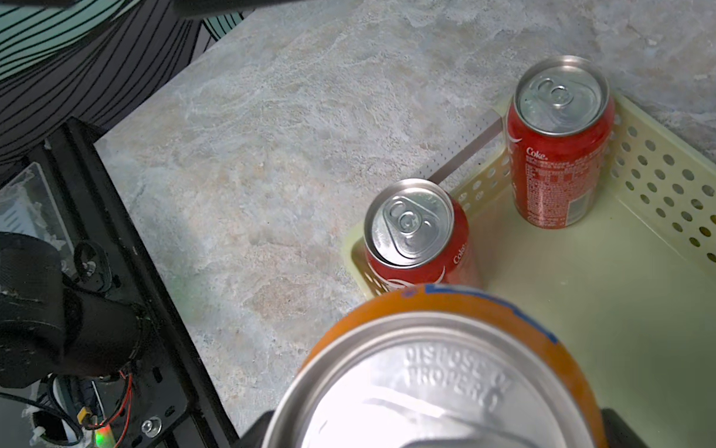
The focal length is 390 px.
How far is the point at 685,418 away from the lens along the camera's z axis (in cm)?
22.1

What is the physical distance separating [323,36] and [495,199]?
0.325 meters

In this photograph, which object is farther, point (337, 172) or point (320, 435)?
point (337, 172)

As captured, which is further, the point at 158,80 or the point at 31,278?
the point at 158,80

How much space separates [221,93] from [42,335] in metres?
0.326

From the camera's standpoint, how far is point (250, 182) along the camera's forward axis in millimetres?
468

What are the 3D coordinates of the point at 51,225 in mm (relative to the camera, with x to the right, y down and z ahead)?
(-348, 7, 538)

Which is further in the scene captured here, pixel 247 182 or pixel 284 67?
pixel 284 67

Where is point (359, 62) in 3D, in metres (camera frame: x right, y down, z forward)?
(0.008, -0.176, 0.497)

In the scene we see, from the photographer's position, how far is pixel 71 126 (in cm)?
61.0

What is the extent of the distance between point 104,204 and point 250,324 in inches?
10.50

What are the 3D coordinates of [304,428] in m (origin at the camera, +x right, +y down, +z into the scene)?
(-0.010, 0.037, 0.076)

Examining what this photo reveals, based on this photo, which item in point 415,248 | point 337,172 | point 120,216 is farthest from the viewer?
point 120,216

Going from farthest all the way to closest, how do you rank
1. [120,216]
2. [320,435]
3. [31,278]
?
1. [120,216]
2. [31,278]
3. [320,435]

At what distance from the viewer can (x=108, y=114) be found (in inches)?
24.84

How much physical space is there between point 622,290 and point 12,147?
28.57 inches

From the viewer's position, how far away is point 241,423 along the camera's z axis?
34.4cm

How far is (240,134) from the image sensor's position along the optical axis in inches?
19.93

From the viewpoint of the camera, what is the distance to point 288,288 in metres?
0.388

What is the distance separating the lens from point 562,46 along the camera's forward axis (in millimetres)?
405

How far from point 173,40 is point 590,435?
0.678 m

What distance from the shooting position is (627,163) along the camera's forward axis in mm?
269

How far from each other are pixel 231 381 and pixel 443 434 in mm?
335
